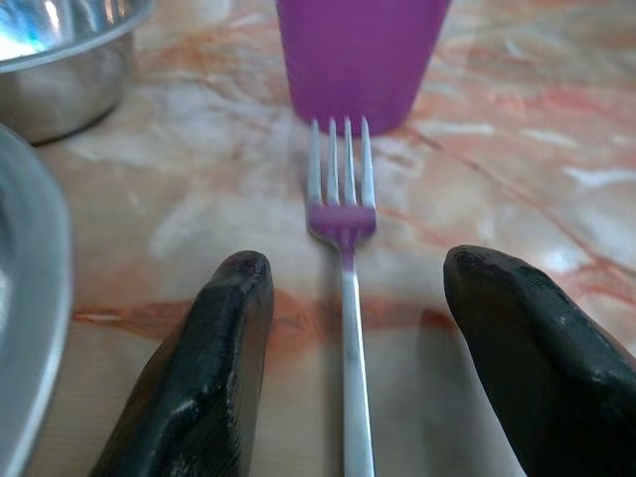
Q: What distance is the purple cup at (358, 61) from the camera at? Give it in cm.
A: 13.9 centimeters
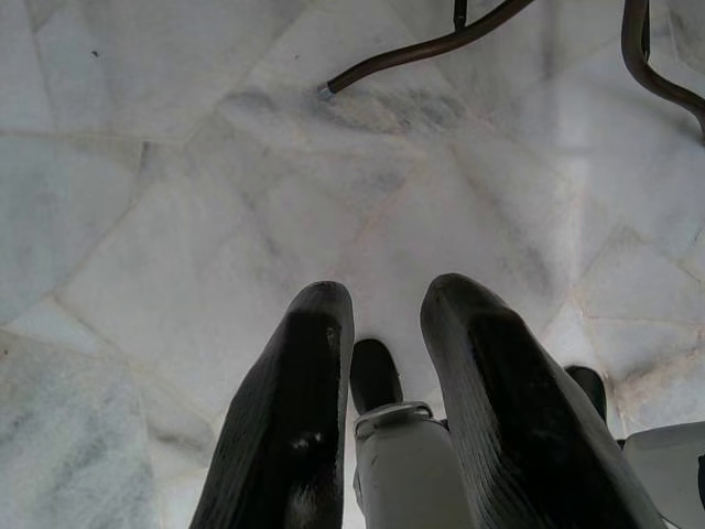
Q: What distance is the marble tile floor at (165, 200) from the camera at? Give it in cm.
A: 71.7 centimeters
